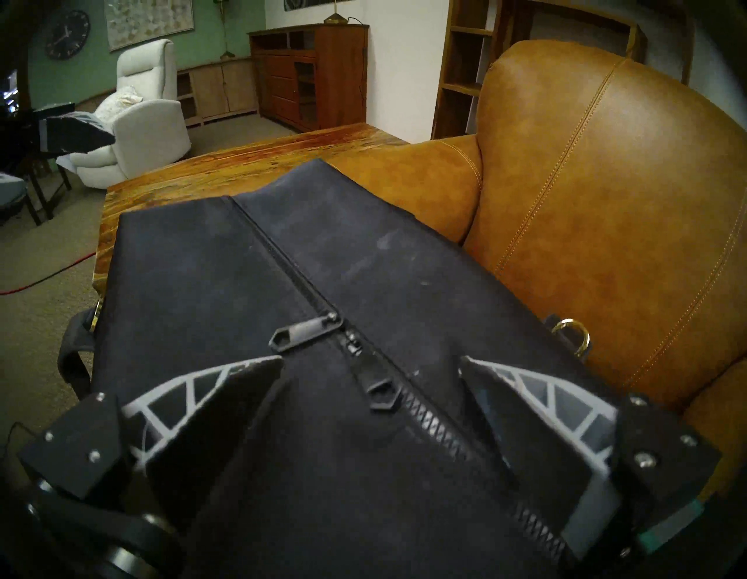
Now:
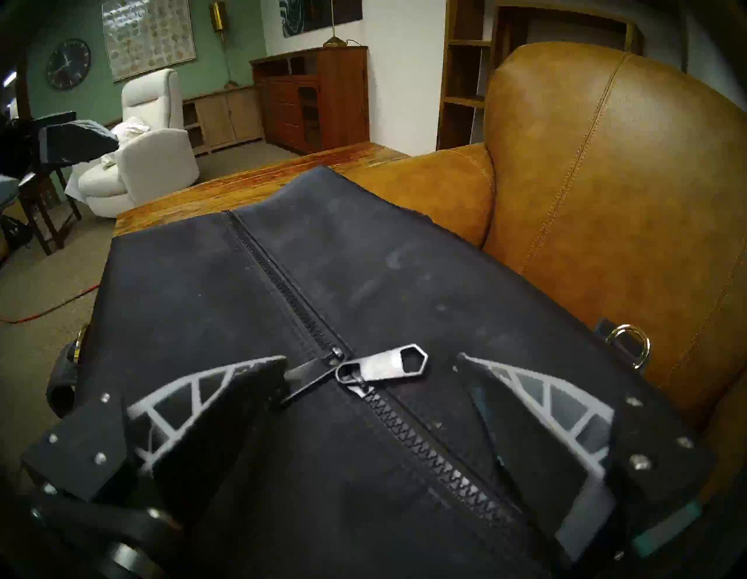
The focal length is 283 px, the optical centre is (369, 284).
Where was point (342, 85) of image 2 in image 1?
[341, 62]
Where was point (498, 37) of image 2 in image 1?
[501, 28]
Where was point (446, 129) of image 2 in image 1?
[444, 114]
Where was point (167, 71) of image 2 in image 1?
[164, 42]
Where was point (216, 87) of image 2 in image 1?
[212, 58]
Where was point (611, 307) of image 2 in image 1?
[582, 304]
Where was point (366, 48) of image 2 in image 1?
[367, 27]
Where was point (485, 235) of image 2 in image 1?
[468, 227]
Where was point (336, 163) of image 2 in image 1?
[329, 143]
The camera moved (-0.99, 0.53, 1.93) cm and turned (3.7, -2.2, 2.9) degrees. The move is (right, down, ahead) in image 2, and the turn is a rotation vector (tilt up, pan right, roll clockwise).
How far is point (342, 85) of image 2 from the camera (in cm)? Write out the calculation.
Match in image 1: (341, 62)
Lens distortion: too large to triangulate
Estimated depth ≈ 207.4 cm
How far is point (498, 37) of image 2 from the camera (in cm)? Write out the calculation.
Match in image 1: (501, 28)
Lens distortion: too large to triangulate
Estimated depth ≈ 105.7 cm
